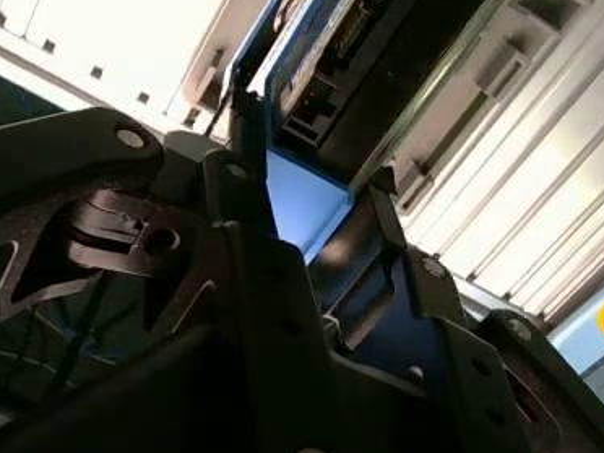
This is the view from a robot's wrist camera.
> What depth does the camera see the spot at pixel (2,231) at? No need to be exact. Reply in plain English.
The spot at pixel (2,231) appears at a camera distance of 8 cm.
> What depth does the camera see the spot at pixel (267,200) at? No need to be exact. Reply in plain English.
The spot at pixel (267,200) appears at a camera distance of 11 cm.
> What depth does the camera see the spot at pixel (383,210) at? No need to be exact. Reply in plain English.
The spot at pixel (383,210) appears at a camera distance of 14 cm.
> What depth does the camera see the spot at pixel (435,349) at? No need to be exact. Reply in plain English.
The spot at pixel (435,349) appears at a camera distance of 10 cm.
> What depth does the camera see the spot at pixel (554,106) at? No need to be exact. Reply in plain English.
The spot at pixel (554,106) appears at a camera distance of 50 cm.
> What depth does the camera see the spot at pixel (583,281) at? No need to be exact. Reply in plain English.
The spot at pixel (583,281) appears at a camera distance of 58 cm.
